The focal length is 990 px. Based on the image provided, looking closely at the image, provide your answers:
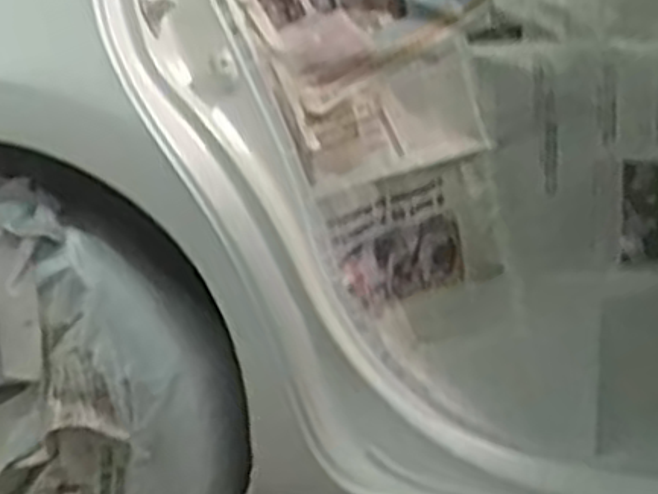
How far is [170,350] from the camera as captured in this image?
3.749 ft

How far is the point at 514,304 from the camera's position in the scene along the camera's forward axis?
131.9 centimetres

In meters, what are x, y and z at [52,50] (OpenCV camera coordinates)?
(-0.325, -0.228, 1.176)

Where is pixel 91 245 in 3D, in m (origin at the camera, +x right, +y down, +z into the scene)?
(-0.278, -0.001, 1.159)

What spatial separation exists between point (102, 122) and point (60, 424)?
0.346 metres

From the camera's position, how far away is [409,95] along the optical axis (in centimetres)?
132.6

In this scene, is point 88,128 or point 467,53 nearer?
point 88,128

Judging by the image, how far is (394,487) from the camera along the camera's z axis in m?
1.158

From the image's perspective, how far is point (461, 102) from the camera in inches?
52.56

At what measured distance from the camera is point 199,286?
112.0cm

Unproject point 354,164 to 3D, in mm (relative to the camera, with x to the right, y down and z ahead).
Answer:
(33, -104, 1275)

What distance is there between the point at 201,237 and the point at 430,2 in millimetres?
477

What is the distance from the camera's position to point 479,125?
133.1cm

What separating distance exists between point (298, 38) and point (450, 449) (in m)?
0.543

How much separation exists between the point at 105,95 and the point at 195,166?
13.3 centimetres

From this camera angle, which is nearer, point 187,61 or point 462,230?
point 187,61

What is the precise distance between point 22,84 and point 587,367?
801 mm

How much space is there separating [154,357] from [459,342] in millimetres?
434

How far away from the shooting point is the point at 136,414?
1114mm

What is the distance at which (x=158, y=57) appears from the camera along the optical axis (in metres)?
1.180
